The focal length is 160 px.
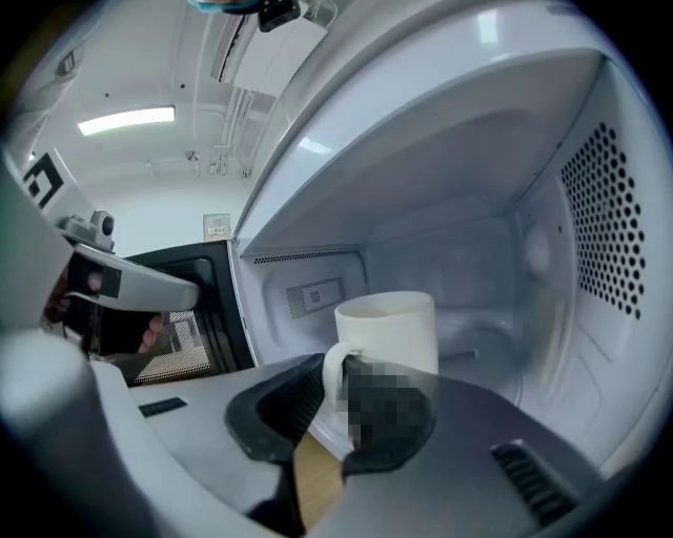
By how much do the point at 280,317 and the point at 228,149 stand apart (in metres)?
2.80

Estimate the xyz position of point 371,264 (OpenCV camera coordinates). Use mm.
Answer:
(79, -23, 346)

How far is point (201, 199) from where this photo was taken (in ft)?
6.18

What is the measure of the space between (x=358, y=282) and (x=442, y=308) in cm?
18.2

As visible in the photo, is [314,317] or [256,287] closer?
[256,287]

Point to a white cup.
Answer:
(389,334)

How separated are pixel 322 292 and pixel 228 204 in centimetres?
277.5

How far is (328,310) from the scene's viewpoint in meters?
0.31

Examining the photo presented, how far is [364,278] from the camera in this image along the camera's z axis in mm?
360

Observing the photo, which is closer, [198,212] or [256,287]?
[256,287]

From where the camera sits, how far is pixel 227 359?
6.98 inches

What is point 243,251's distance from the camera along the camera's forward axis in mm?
167

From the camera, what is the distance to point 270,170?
0.270 ft

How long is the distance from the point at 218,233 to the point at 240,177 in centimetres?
107.9

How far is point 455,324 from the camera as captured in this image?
221 millimetres

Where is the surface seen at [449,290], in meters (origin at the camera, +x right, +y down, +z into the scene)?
(0.205, 0.029, 0.251)

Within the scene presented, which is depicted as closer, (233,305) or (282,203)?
(282,203)

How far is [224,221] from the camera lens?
2.13 m
